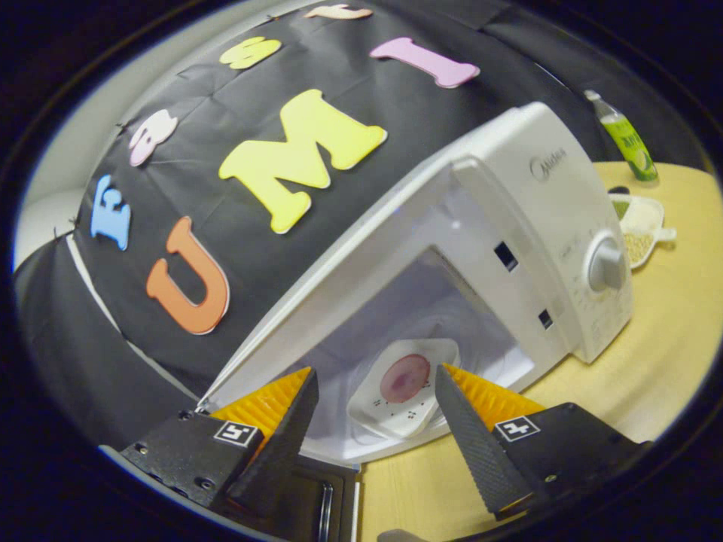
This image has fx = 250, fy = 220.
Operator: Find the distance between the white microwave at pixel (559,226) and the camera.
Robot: 3.8 inches.
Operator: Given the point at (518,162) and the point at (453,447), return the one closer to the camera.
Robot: The point at (518,162).
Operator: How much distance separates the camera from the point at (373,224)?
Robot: 4.9 inches.
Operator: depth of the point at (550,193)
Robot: 3.5 inches.
